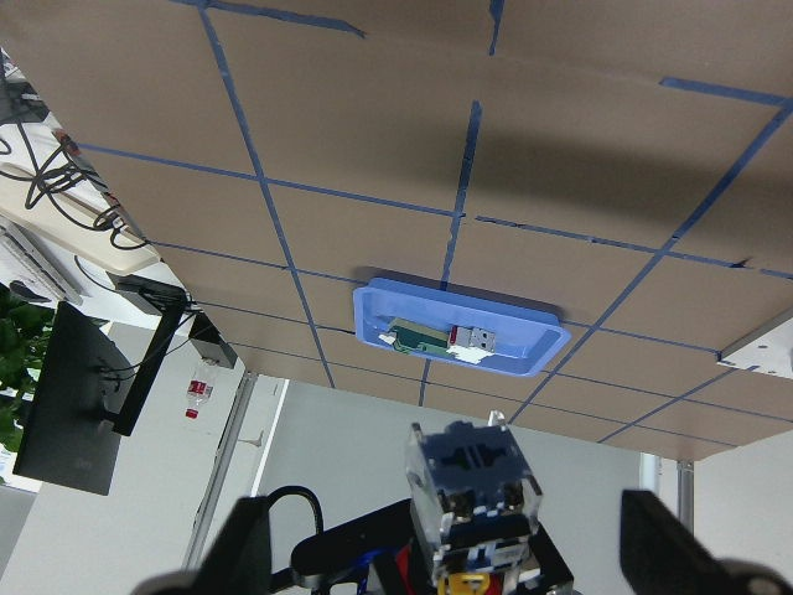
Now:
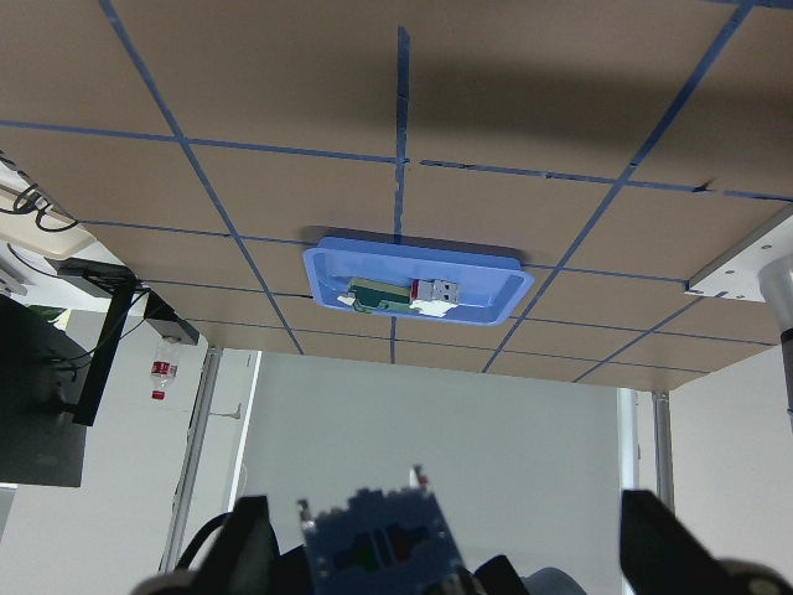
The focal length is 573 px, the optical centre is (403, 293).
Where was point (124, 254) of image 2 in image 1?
[185, 276]
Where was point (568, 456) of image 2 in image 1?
[585, 520]
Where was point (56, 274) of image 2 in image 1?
[114, 288]
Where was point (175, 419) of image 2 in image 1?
[203, 440]
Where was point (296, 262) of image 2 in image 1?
[345, 298]
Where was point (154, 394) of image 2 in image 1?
[188, 412]
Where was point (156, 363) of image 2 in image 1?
[194, 382]
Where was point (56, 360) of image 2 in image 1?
[104, 369]
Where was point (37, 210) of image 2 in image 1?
[113, 228]
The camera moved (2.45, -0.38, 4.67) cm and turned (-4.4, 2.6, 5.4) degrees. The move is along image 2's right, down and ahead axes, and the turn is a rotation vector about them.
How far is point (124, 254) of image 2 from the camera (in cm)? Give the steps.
Match in image 1: (185, 276)
Lens distortion: small
With the camera's turn undone = (185, 276) rotated by (4.4, -2.6, -5.4) degrees = (151, 253)
Disparity in x = 151 − 124 = 27 px
Pixels from centre = 151 − 403 = -252 px
Depth = (focal length × move right − pixels from centre × move ahead) / disparity = (573 × 2.45 − (-252) × 4.67) / 27 = (1403.85 − (-1176.84)) / 27 = 2580.69 / 27 = 95.6 cm
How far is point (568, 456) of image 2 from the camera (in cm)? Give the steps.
Match in image 1: (585, 520)
Lens distortion: small
With the camera's turn undone = (585, 520) rotated by (4.4, -2.6, -5.4) degrees = (570, 452)
Disparity in y = 452 − 456 = -4 px, too small to triangulate
Depth by eye ≈ 234.9 cm
